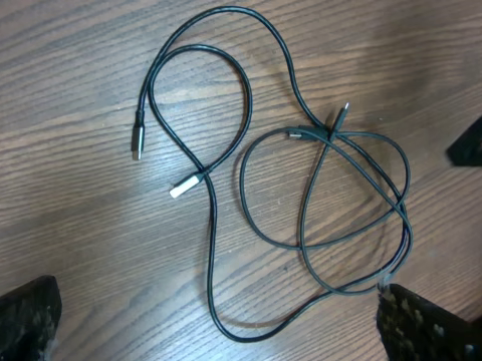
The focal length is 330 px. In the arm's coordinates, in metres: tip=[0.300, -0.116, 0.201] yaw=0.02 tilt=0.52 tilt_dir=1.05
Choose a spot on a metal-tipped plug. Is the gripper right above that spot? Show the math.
Metal-tipped plug: pixel (193, 179)
Spot straight below the gripper: (158, 213)
Gap right in the picture ≈ 0.031 m
Gap up in the picture ≈ 0.030 m
Picture right, in the arm's axes = (cos(yaw), sin(yaw)) = (cos(0.02), sin(0.02)) = (1.000, 0.020)
Picture up, in the arm's axes = (-sin(yaw), cos(yaw)) = (-0.020, 1.000)
Move = gap right * picture right + gap up * picture up = 0.031 * (1.000, 0.020) + 0.030 * (-0.020, 1.000) = (0.030, 0.031) m
Goal = tip + move = (0.300, -0.116) + (0.030, 0.031) = (0.330, -0.085) m
Distance to move = sqrt(0.030^2 + 0.031^2) = 0.043 m
Lined up (within 0.02 m)? 0.043 >= 0.02, so no
